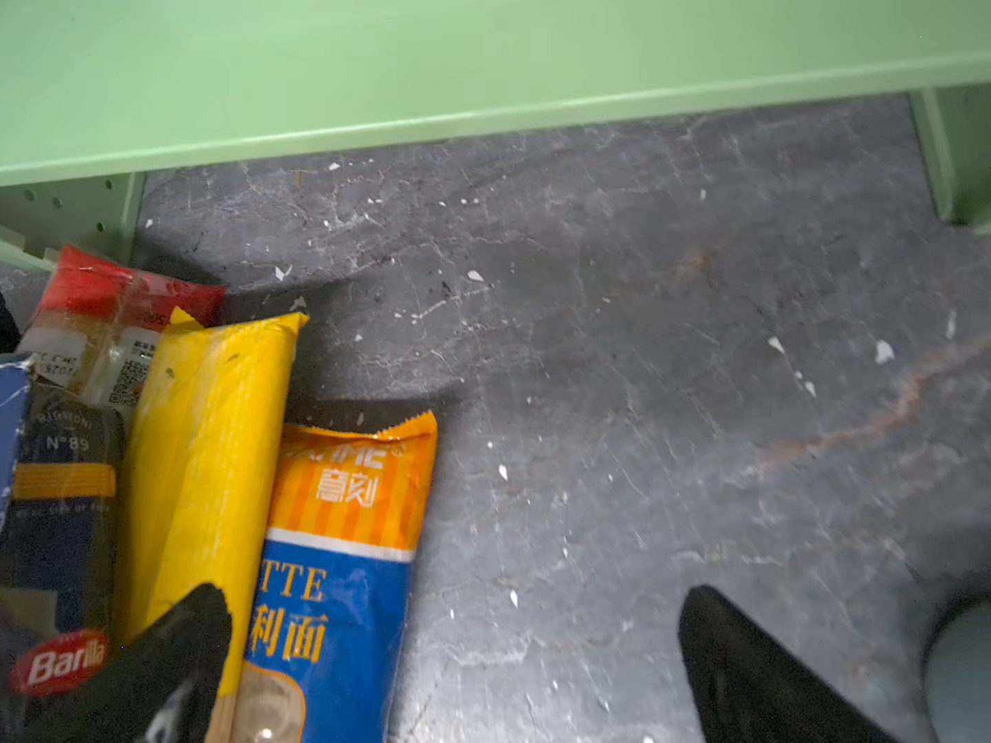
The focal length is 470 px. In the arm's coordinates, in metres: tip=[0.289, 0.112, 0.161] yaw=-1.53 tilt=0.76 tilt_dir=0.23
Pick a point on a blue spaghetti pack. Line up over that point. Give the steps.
Blue spaghetti pack: pixel (349, 482)
Where the gripper would land: (505, 530)
Gap right in the image ≈ -0.069 m
Gap up in the image ≈ 0.024 m
Image right, in the arm's axes = (cos(yaw), sin(yaw)) = (cos(-1.53), sin(-1.53)) = (0.041, -0.999)
Image up, in the arm's axes = (-sin(yaw), cos(yaw)) = (0.999, 0.041)
Move = gap right × image right + gap up × image up = -0.069 × (0.041, -0.999) + 0.024 × (0.999, 0.041) = (0.021, 0.070) m
Target = tip + move = (0.289, 0.112) + (0.021, 0.070) = (0.310, 0.182) m
Length of the move = √(0.021² + 0.070²) = 0.073 m
Lined up before the move (within 0.02 m)? 0.073 ≥ 0.02, so no
